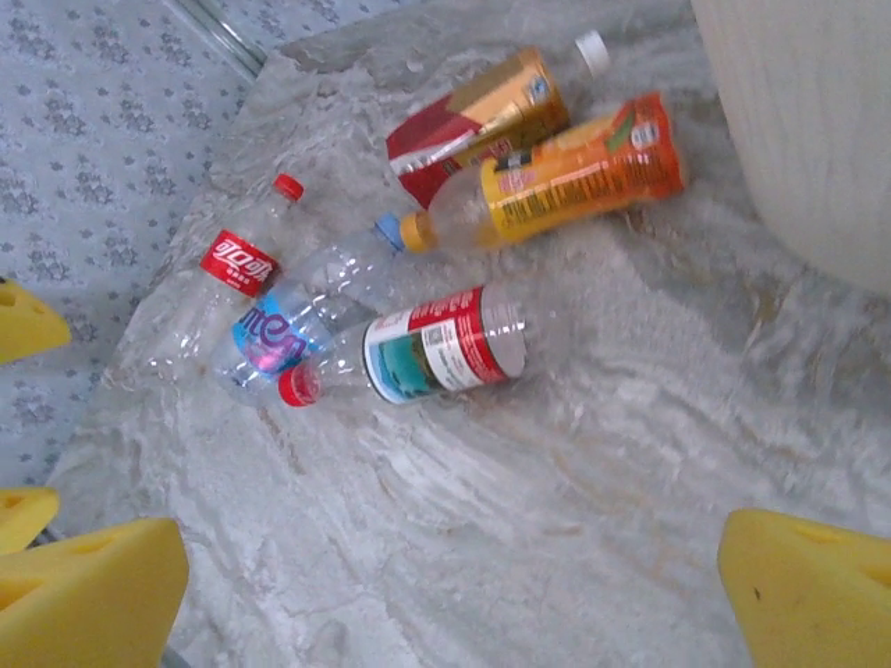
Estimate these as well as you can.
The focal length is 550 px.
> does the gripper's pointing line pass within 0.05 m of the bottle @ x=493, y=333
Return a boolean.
false
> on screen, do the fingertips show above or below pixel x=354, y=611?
above
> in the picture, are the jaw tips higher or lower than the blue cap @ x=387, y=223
lower
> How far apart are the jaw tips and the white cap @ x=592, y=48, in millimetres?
397 mm
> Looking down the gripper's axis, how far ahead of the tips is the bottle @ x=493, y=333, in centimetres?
22.4 cm
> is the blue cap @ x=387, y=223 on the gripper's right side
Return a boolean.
false
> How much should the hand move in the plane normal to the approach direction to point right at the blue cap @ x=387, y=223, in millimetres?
left 47 mm; down 32 mm
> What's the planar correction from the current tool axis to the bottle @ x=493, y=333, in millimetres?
right 27 mm; down 66 mm
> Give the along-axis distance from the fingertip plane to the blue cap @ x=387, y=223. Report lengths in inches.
14.1 in
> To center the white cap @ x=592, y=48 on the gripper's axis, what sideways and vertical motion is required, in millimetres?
right 105 mm; up 93 mm
